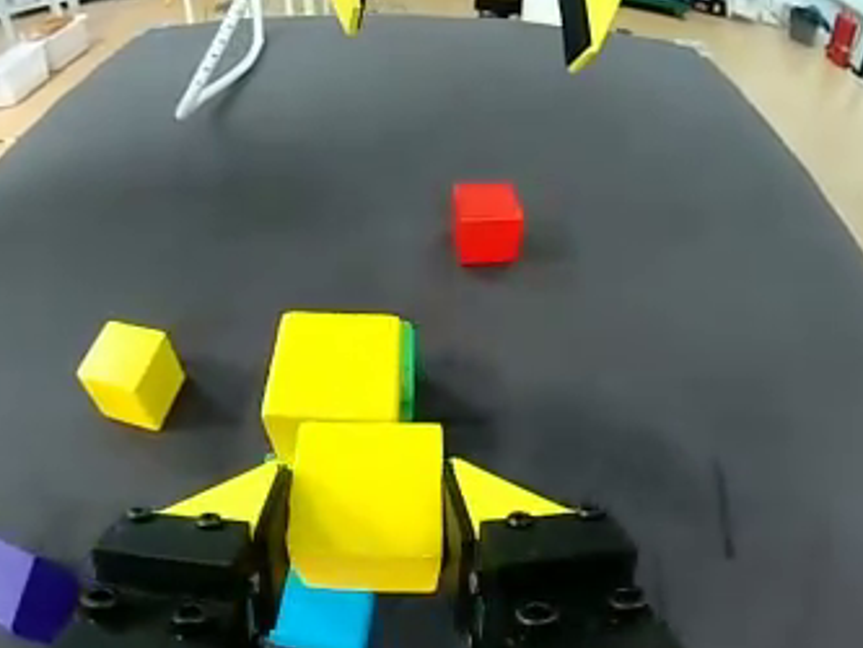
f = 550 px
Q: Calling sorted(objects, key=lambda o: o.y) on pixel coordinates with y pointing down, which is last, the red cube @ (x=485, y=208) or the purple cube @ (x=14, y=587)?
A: The purple cube.
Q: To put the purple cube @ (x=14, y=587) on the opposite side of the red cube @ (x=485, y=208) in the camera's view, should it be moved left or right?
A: Right.
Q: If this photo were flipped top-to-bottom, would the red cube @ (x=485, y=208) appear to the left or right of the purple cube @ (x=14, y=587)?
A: Right.
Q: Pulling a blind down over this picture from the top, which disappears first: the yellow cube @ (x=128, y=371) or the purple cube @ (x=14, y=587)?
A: The yellow cube.
